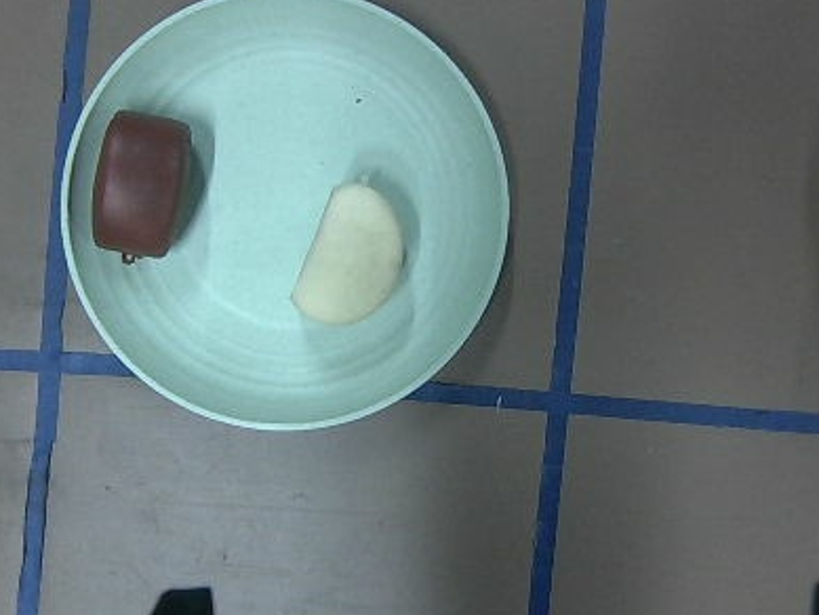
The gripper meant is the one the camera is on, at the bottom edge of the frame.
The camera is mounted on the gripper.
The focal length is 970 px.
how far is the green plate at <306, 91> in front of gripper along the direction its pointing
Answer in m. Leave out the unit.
0.312
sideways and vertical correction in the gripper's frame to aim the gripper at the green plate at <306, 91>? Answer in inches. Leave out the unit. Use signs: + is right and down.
-2.8, -4.1
